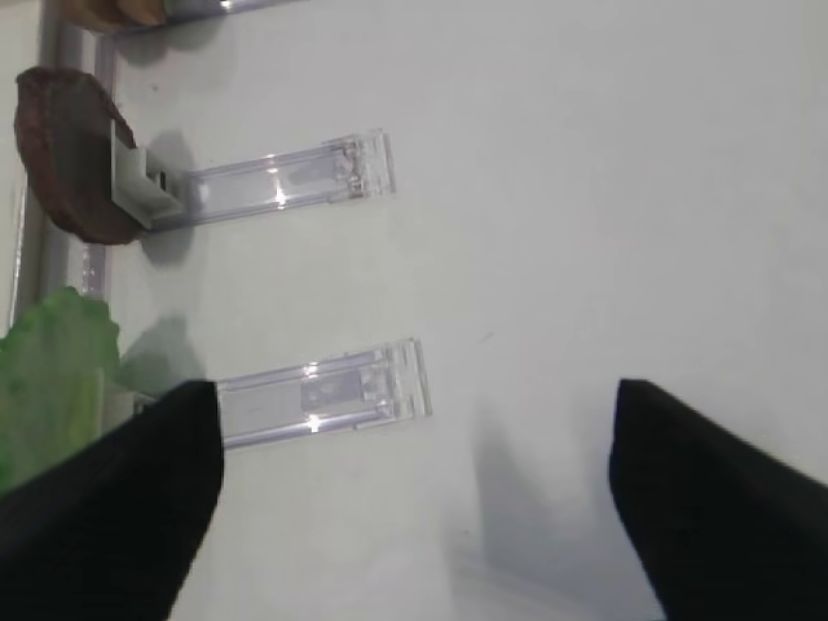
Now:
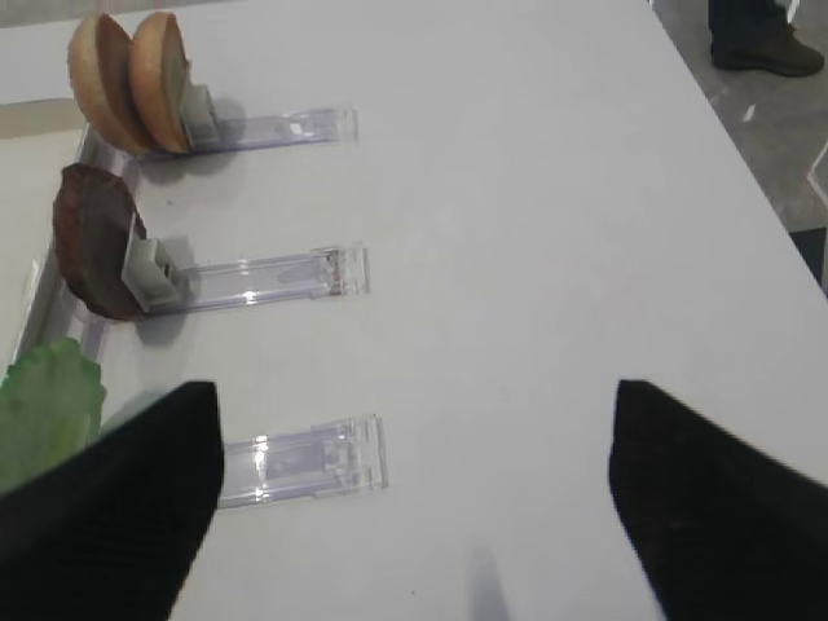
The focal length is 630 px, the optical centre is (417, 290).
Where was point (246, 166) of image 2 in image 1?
[237, 33]
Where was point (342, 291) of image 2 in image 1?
[364, 193]
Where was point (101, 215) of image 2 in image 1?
[74, 129]
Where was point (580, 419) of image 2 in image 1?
[641, 333]
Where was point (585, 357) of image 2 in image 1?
[647, 259]
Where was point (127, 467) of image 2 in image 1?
on the gripper
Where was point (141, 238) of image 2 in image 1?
[128, 146]
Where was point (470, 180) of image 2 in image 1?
[506, 36]
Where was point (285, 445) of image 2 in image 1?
[318, 373]
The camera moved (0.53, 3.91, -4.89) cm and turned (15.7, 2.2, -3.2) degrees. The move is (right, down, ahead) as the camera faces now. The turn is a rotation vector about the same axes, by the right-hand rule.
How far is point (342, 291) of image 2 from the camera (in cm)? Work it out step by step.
Match in image 1: (364, 193)
Lens distortion: small
Without the rotation = (364, 193) rotated by (-15.7, -2.2, 3.2) degrees = (340, 363)
Disparity in y = 363 − 291 = 72 px
Pixels from centre = 363 − 290 = 73 px
Depth = (focal length × move down − pixels from centre × move ahead) / disparity = (630 × 3.91 − 73 × (-4.89)) / 72 = (2463.3 − (-356.97)) / 72 = 2820.27 / 72 = 39.2 cm
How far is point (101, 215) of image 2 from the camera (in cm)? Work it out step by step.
Match in image 1: (74, 129)
Lens distortion: small
Without the rotation = (74, 129) rotated by (-15.7, -2.2, 3.2) degrees = (59, 284)
Disparity in y = 284 − 215 = 69 px
Pixels from centre = 284 − 290 = -6 px
Depth = (focal length × move down − pixels from centre × move ahead) / disparity = (630 × 3.91 − (-6) × (-4.89)) / 69 = (2463.3 − 29.34) / 69 = 2433.96 / 69 = 35.3 cm
